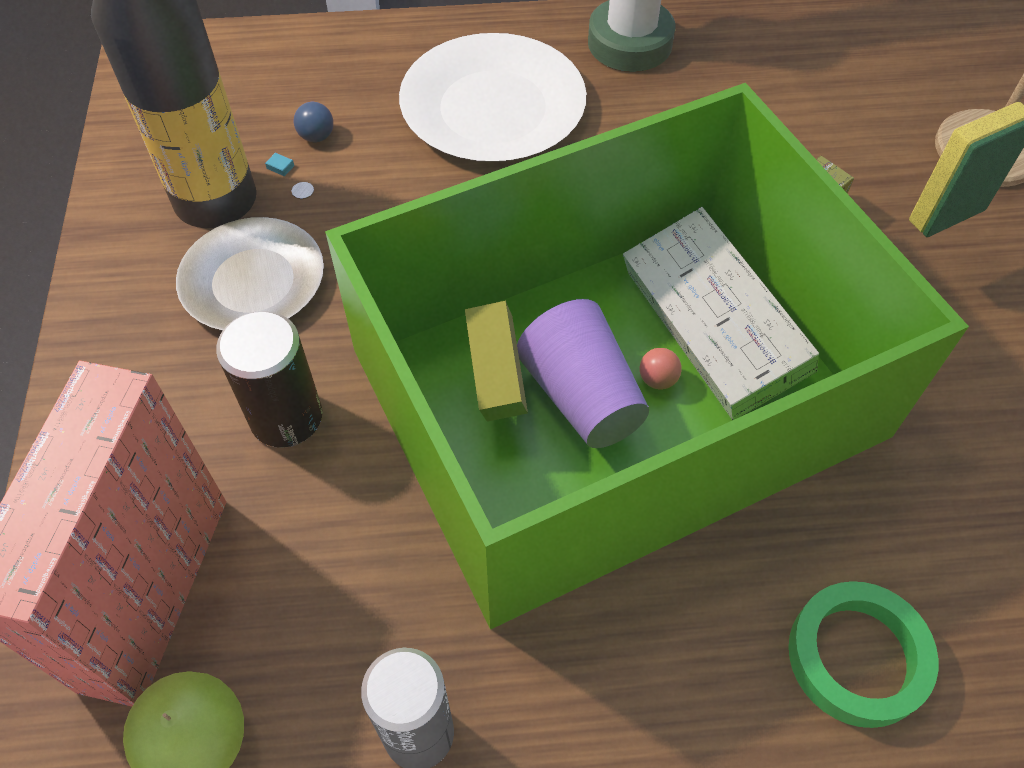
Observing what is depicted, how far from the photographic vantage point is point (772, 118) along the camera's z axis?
0.836 meters

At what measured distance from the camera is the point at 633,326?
3.024 feet

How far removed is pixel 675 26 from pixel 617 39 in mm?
75

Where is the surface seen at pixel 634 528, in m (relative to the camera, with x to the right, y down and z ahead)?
(0.094, 0.110, 0.731)

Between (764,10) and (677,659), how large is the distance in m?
0.822

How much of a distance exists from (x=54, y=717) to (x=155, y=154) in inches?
20.01

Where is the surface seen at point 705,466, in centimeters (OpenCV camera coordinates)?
(14.0, 6.0, 69.4)

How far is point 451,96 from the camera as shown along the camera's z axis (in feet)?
3.584

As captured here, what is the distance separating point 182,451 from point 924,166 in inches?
32.19

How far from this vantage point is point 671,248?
912 mm

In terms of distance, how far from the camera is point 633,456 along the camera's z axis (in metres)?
0.846

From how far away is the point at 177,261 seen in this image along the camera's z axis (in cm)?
96.8

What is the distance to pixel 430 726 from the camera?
2.018ft

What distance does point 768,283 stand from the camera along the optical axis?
936 millimetres

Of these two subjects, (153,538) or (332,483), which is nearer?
(153,538)

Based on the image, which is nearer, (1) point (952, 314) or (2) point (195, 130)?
(1) point (952, 314)

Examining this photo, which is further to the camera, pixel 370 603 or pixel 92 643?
pixel 370 603

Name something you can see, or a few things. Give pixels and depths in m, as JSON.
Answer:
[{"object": "ball", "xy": [660, 368], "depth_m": 0.855}, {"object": "box", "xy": [104, 535], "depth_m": 0.629}]
